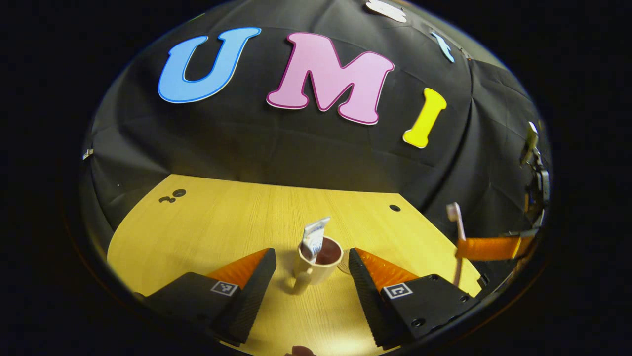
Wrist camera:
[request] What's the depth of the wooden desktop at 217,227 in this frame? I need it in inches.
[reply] 13.1 inches
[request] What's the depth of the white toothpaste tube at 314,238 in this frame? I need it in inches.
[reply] 9.1 inches
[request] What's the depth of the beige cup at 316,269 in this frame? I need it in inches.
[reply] 8.3 inches
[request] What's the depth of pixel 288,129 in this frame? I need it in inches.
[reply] 17.6 inches
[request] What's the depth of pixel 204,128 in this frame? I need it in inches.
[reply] 15.0 inches
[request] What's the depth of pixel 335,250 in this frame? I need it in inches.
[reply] 10.1 inches
